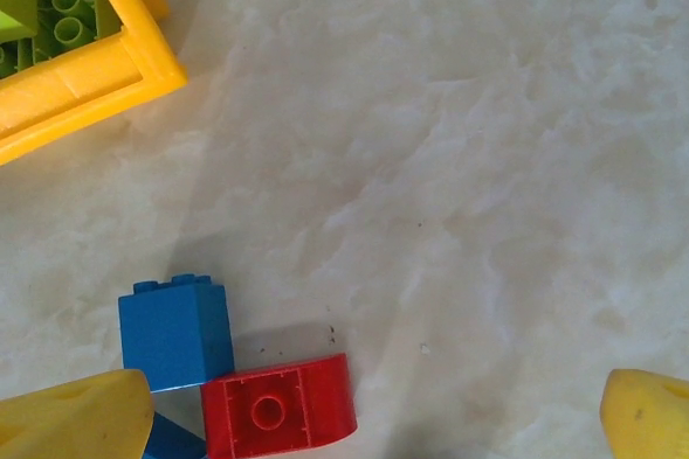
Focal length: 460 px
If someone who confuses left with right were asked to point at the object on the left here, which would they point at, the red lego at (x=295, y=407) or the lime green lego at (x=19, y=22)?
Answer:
the red lego
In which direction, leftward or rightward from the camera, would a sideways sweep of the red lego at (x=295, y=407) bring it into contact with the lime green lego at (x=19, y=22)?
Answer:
leftward
